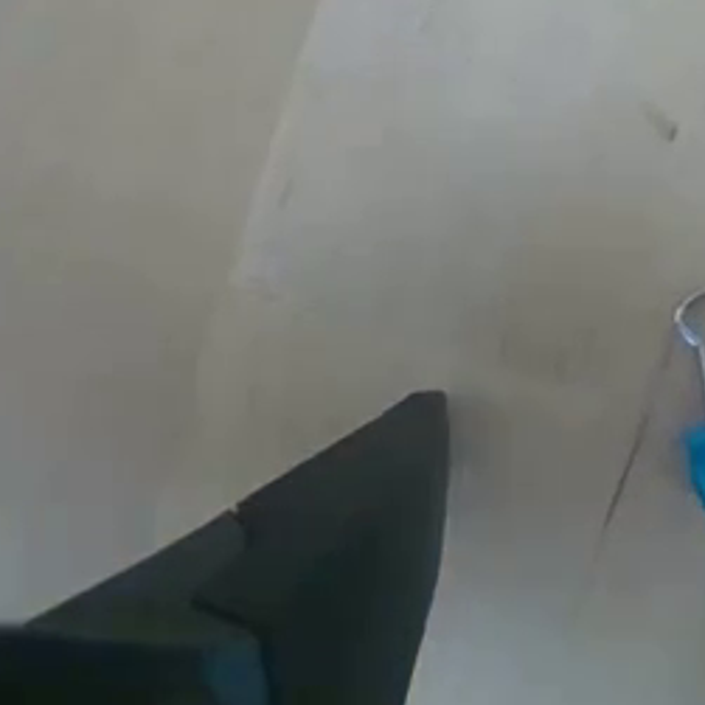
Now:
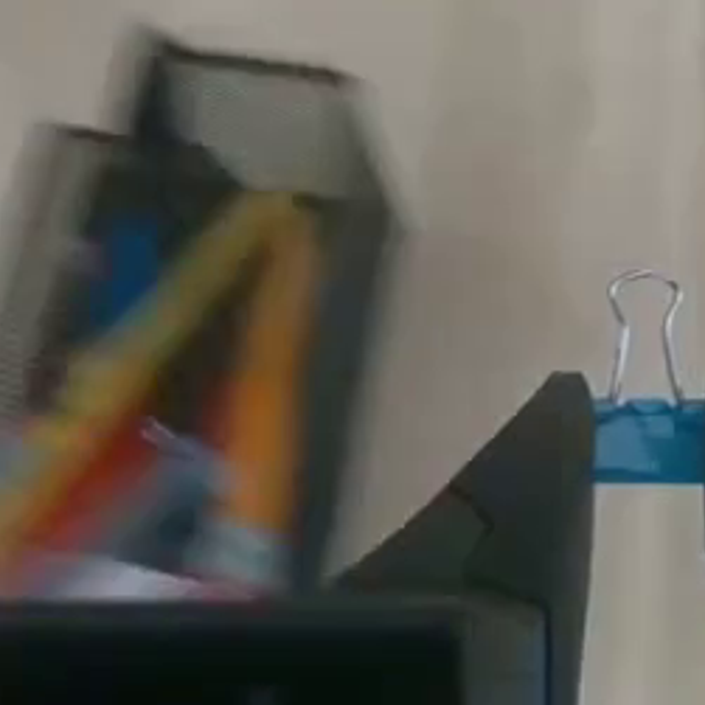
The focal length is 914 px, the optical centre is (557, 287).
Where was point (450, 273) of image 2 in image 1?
out of view
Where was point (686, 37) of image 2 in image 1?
out of view
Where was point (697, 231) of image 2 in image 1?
out of view
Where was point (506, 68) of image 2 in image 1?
out of view
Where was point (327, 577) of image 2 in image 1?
on the gripper
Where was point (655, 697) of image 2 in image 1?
out of view
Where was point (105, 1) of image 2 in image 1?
out of view
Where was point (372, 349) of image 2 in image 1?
out of view
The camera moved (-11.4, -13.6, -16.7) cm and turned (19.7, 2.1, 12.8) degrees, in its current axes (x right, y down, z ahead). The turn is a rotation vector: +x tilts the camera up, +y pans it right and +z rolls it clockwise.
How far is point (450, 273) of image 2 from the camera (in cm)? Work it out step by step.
In image 1: out of view, so can't triangulate
Depth by eye ≈ 30.5 cm
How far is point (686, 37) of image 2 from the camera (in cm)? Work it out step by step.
In image 1: out of view, so can't triangulate
Depth by eye ≈ 33.2 cm
